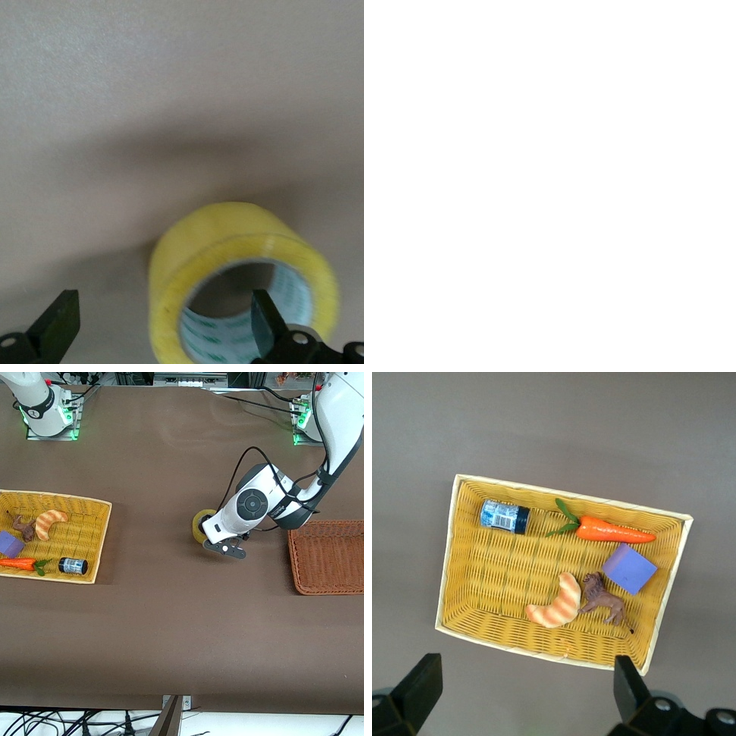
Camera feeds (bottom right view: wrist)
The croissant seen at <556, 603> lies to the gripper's right.
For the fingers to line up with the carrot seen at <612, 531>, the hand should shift 10.9 cm to the right.
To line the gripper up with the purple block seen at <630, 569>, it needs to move 13.2 cm to the right.
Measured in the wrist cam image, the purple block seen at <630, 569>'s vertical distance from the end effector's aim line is 0.8 cm up.
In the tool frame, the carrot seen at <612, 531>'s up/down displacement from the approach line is 6.2 cm up.
